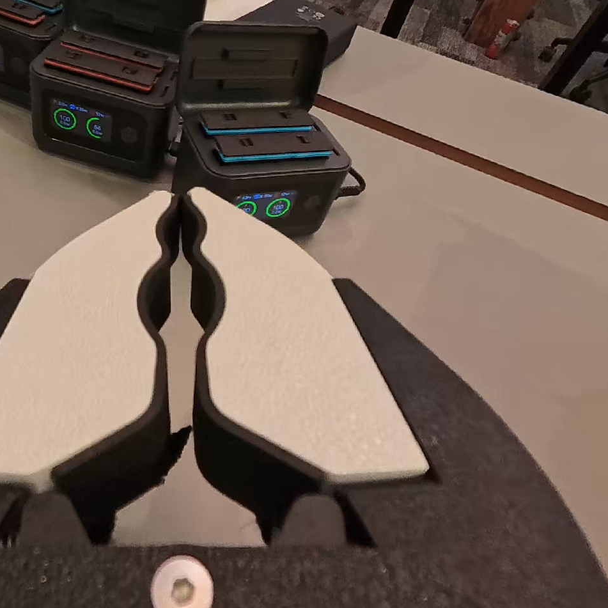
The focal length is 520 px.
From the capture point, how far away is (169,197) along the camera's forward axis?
11.5 centimetres

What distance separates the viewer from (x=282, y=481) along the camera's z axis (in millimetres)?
71

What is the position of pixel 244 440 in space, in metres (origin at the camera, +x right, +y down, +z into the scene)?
(-0.009, 0.017, 0.071)

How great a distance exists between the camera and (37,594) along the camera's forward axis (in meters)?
0.049

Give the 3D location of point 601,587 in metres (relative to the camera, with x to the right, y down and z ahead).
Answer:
(0.029, 0.028, 0.067)

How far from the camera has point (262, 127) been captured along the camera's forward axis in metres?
0.236

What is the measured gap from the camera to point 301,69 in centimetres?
25.6

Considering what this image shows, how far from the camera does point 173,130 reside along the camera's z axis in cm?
26.3

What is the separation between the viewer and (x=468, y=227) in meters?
0.333

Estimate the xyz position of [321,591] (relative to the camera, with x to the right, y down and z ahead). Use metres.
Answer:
(0.000, 0.027, 0.056)

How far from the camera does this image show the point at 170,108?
0.778 feet

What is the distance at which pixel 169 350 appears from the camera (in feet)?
0.694
